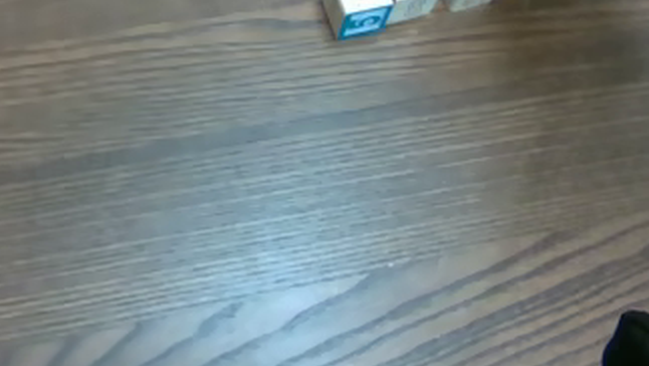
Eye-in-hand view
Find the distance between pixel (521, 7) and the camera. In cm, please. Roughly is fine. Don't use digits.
Forty-one centimetres.

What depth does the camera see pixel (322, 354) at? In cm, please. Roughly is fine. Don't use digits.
Thirty-three centimetres.

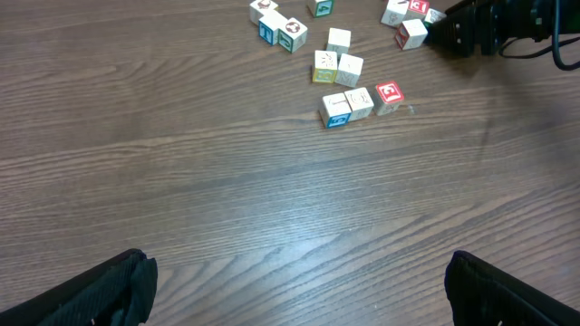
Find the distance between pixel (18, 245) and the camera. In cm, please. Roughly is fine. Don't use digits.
Thirty centimetres.

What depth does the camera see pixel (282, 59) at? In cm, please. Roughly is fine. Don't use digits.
Forty-three centimetres.

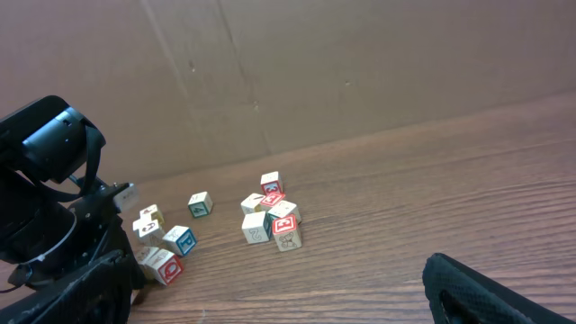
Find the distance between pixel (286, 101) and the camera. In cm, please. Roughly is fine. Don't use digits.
Sixty centimetres.

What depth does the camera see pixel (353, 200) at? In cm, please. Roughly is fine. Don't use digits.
Forty-two centimetres.

